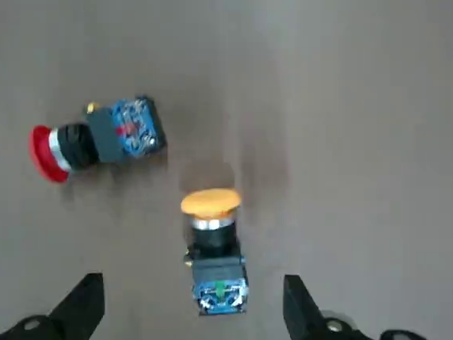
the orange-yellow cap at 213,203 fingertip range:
0.047 meters
